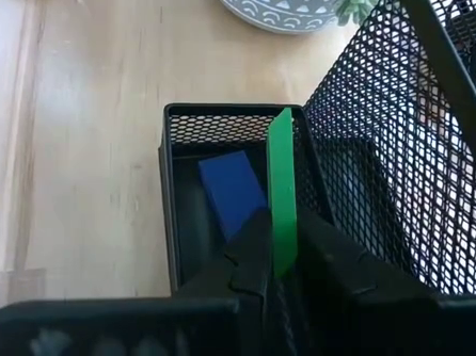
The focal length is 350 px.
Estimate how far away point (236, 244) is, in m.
0.08
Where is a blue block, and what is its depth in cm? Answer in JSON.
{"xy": [232, 190], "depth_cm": 13.9}
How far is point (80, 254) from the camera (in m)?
0.12
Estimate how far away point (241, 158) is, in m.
0.15
